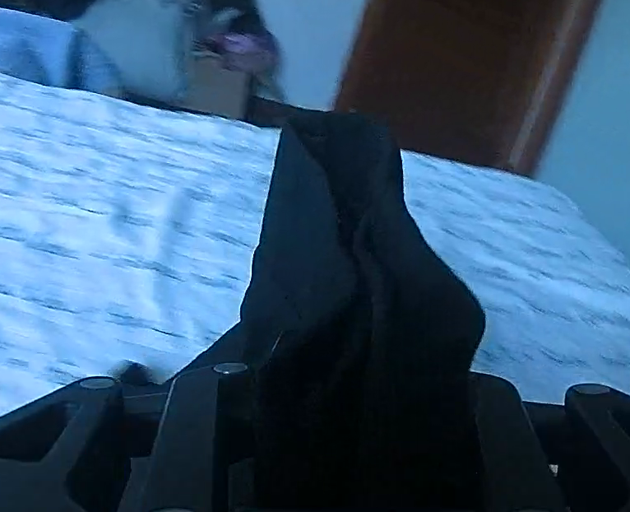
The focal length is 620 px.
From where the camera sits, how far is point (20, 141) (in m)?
0.574

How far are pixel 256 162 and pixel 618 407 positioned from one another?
62.9cm

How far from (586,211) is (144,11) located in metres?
1.454

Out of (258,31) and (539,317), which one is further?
(258,31)

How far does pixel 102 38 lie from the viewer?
175.8 centimetres

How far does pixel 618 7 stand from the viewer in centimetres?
126.9

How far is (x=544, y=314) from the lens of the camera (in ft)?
1.792

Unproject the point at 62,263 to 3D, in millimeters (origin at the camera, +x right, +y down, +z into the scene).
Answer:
(-187, 8, 429)

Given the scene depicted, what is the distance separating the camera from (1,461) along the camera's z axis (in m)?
0.071

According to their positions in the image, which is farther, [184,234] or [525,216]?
[525,216]

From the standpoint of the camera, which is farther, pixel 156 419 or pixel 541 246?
pixel 541 246

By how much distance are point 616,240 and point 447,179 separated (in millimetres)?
594

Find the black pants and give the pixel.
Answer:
(354, 277)

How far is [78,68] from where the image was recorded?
99.3 centimetres

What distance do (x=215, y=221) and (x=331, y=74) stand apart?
206.6 cm

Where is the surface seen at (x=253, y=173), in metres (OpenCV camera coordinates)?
(-0.067, -0.089, 0.664)

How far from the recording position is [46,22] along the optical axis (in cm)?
96.2

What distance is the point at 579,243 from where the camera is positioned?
0.715 metres
